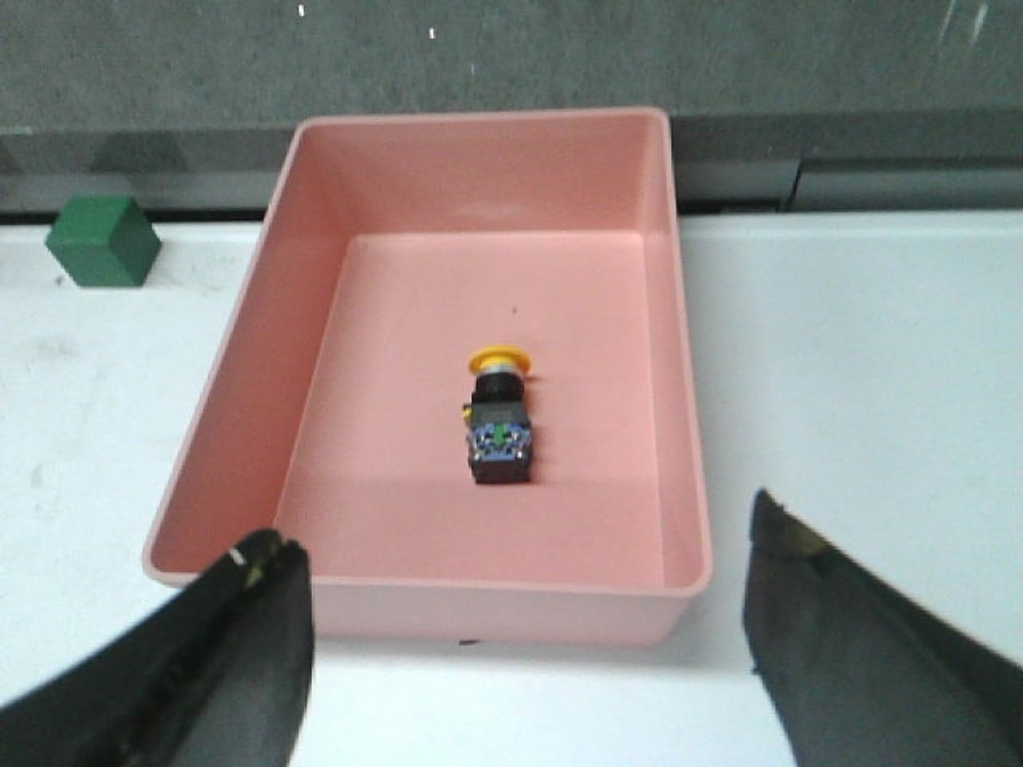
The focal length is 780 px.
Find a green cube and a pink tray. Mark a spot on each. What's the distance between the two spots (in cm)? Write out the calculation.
Green cube: at (101, 240), depth: about 54.1 cm
Pink tray: at (432, 608), depth: about 34.9 cm
Offset in the image plane: about 31.0 cm
Depth offset = 54.1 - 34.9 = 19.2 cm
Distance = sqrt(offset in the image plane^2 + depth offset^2) = sqrt(31.0^2 + 19.2^2) = 36.5 cm
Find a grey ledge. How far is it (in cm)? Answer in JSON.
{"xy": [512, 64], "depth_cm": 55.4}
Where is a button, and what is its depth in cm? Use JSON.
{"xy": [497, 417], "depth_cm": 44.5}
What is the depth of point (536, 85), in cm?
53.8
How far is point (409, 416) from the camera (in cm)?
48.8
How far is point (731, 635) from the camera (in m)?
0.40
